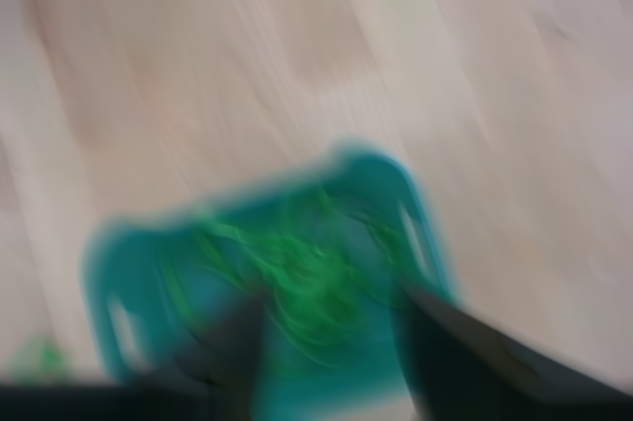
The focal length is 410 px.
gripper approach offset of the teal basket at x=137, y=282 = 92 mm
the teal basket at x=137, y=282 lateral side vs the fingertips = left
